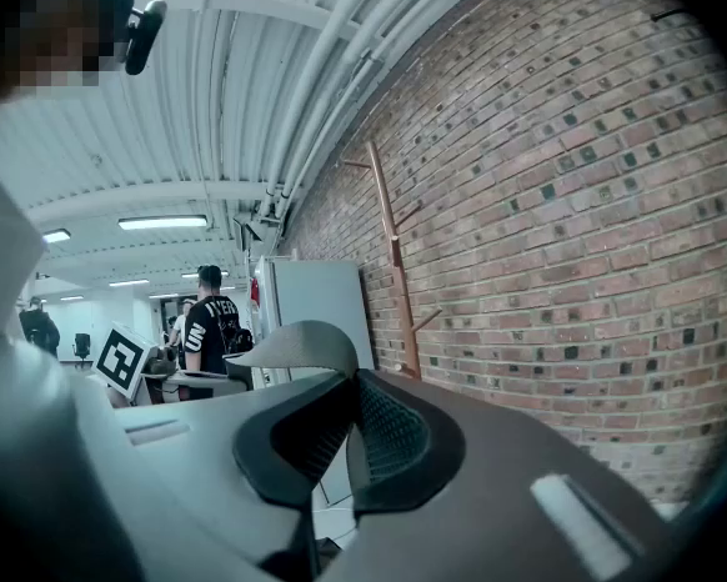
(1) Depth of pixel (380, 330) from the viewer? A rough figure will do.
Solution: 111 cm
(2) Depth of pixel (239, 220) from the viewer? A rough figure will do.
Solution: 234 cm
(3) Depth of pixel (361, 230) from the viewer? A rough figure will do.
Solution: 115 cm
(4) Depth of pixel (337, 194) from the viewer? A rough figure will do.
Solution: 136 cm
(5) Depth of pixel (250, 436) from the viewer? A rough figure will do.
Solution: 5 cm
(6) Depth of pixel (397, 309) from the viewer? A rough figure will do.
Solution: 97 cm
